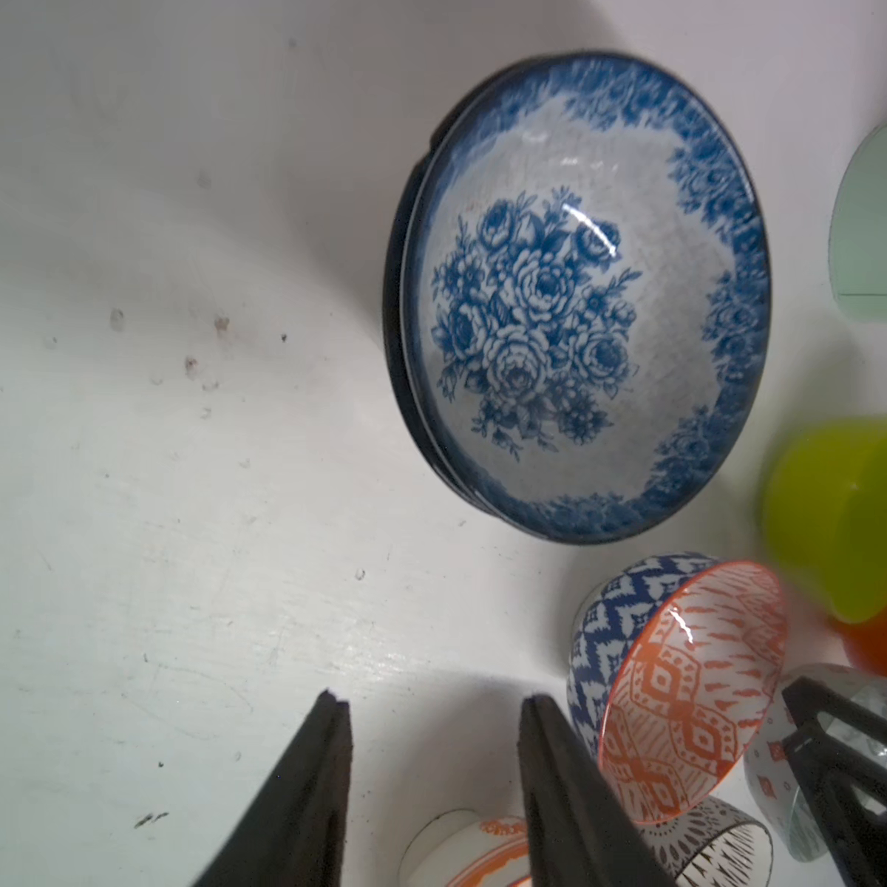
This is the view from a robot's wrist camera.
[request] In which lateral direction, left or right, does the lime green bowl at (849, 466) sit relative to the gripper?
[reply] right
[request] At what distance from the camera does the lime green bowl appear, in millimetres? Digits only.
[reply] 249
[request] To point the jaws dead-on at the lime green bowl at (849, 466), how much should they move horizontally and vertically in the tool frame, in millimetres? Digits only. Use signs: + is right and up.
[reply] 206, -37
